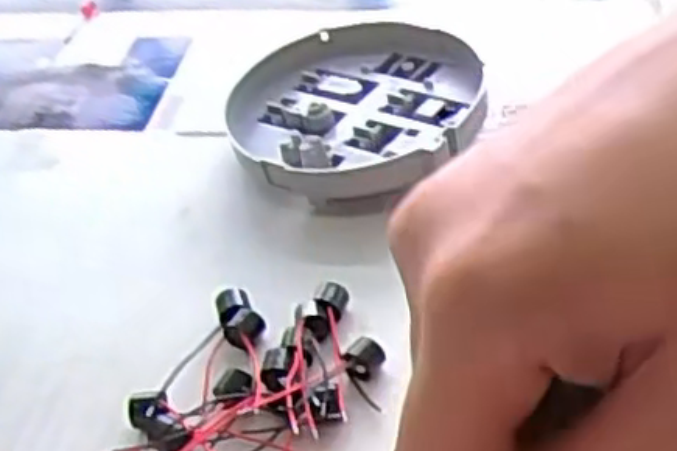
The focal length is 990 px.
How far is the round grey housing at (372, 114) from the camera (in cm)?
40.7
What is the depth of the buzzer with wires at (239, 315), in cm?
33.9
